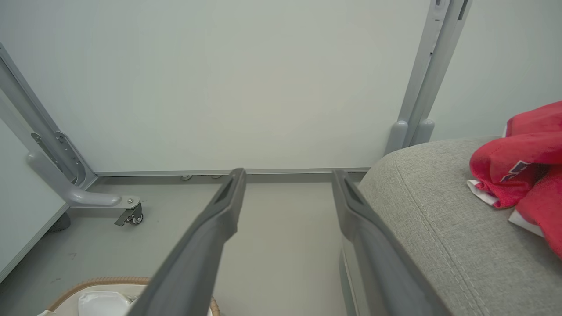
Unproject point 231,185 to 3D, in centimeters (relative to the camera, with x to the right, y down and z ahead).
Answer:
(-2.3, 1.3, 9.8)

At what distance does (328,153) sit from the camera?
63.1cm

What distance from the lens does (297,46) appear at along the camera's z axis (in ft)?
1.514

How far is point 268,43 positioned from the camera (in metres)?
0.460

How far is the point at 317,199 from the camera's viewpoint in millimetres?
665

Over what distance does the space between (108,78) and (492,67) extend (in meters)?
0.907

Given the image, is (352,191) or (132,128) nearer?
(352,191)

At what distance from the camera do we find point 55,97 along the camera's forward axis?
541 mm

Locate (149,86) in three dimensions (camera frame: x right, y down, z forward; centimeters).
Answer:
(-32.1, -17.3, 52.1)

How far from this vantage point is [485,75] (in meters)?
0.481

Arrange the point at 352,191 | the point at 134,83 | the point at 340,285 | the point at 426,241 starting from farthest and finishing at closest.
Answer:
the point at 134,83 > the point at 340,285 > the point at 426,241 > the point at 352,191

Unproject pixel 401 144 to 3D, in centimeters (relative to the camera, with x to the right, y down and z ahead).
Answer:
(32.9, -3.3, 58.3)

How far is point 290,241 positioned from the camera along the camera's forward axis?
0.559 metres

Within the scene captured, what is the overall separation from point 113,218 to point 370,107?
0.816 m

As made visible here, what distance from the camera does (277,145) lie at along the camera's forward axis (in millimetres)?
621

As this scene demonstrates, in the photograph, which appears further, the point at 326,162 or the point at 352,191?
the point at 326,162

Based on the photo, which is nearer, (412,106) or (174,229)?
(412,106)

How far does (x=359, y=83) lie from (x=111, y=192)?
0.866 meters

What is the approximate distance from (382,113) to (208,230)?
0.569 m

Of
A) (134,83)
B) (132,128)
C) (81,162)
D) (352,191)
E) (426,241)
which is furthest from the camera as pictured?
(81,162)

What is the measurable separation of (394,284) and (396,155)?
0.297m

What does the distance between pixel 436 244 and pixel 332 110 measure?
0.402 m

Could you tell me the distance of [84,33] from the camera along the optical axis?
44.9 centimetres
